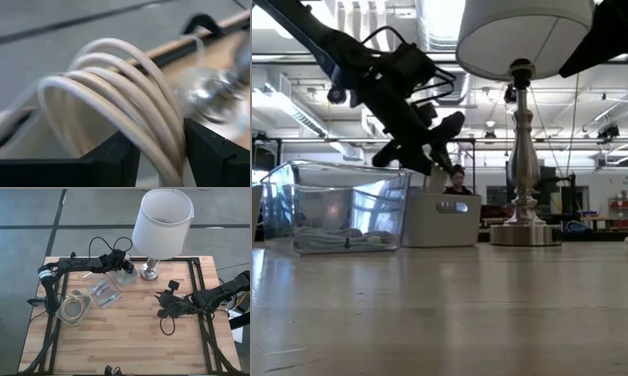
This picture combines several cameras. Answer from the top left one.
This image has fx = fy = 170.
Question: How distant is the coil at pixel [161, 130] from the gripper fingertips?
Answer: about 1.1 in

